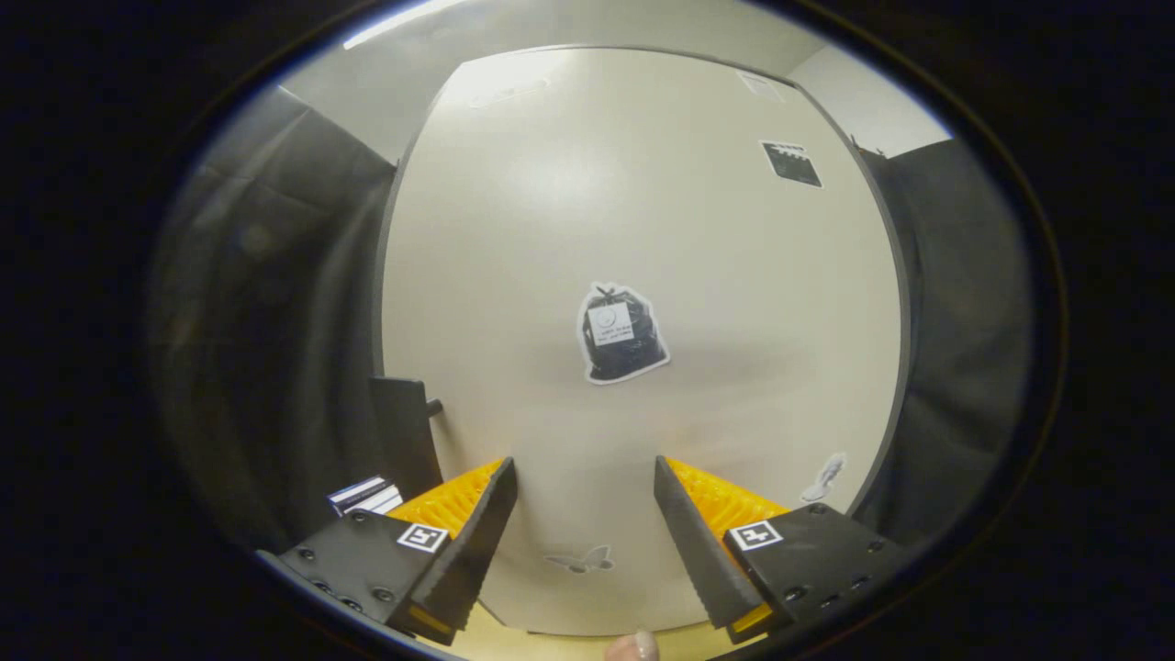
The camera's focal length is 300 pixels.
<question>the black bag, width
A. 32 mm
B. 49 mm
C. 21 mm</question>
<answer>A</answer>
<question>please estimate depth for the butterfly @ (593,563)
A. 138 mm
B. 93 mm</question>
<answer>A</answer>
